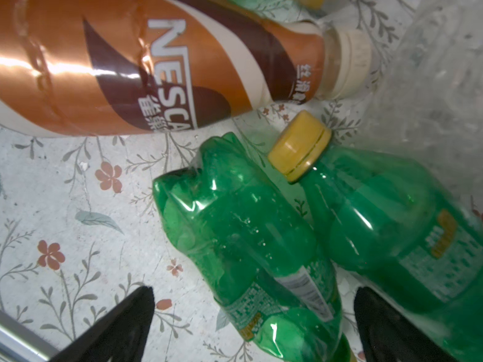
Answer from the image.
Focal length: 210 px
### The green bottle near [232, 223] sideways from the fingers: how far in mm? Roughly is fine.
left 9

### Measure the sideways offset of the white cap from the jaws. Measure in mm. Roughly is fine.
right 50

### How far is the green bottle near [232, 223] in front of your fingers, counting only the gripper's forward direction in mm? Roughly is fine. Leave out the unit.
12

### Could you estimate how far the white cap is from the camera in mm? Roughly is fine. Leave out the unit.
99

